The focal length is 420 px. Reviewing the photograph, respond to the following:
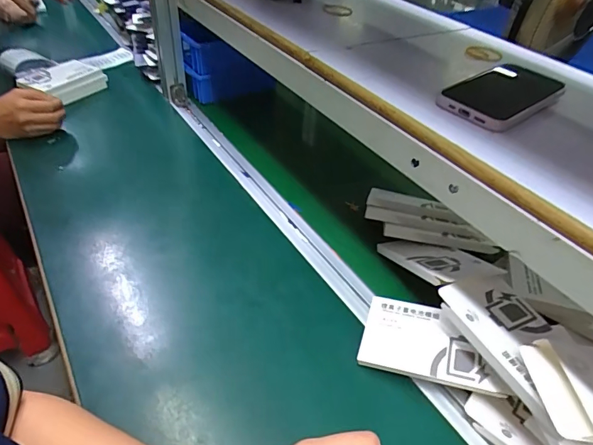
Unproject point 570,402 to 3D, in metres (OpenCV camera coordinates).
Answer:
(0.217, 0.143, 0.331)

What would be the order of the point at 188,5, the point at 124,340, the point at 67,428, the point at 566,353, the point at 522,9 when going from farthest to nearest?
the point at 522,9
the point at 188,5
the point at 124,340
the point at 566,353
the point at 67,428

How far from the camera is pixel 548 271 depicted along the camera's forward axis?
0.317 m

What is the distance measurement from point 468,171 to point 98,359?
1.356 ft

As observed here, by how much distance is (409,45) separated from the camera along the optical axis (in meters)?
0.574

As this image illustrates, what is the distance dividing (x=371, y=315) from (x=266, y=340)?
125 mm

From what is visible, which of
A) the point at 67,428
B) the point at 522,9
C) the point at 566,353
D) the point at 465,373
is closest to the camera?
the point at 67,428

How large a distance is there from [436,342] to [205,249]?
0.313 metres

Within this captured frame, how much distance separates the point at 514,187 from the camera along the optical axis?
31.8cm

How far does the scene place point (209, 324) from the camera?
481 mm

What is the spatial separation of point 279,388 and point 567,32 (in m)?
1.002

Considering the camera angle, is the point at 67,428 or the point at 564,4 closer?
the point at 67,428

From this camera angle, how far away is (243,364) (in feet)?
1.511

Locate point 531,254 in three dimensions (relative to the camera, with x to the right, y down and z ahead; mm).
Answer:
(182, 24, 322)

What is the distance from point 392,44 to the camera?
1.832 ft

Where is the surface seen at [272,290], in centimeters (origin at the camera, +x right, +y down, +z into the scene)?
(-2.9, 8.2, 50.7)

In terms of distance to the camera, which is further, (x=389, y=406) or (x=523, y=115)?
(x=389, y=406)

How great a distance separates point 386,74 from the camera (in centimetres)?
65.2

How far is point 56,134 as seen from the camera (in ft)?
2.428

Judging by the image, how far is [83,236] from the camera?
57.6cm

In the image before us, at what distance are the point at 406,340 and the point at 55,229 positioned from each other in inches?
18.98

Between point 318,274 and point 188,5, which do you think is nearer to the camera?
point 318,274

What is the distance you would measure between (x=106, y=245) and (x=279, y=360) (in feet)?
0.963
